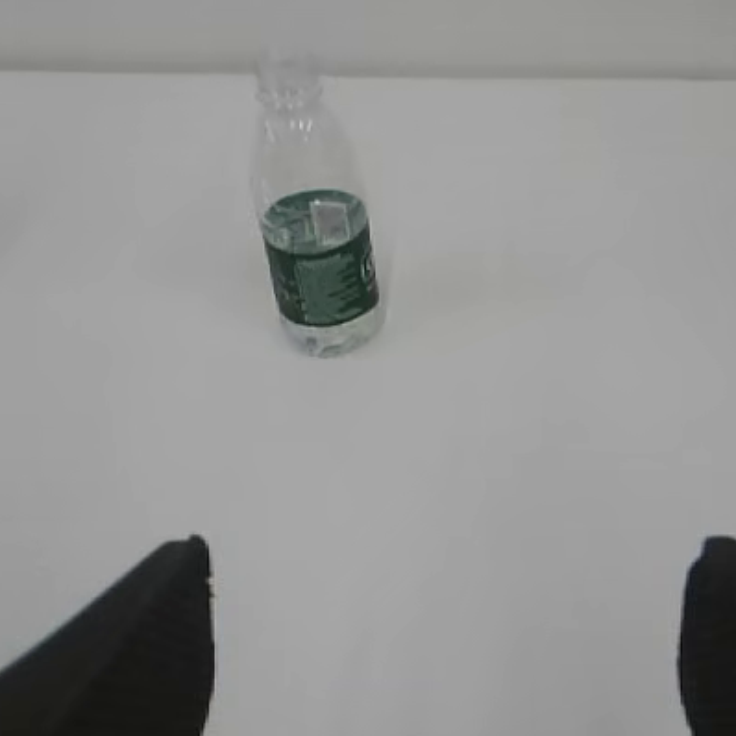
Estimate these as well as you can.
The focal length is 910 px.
(1) how far and which way, in camera directions (left/right, up/down, forward/back), is the green label at (328,287) from the bottle at (307,189)?
Solution: Right: 0.007m, down: 0.048m, forward: 0.027m.
(2) Would the bottle be too wide to fit between fingers spread 0.04m apart?
Solution: Yes.
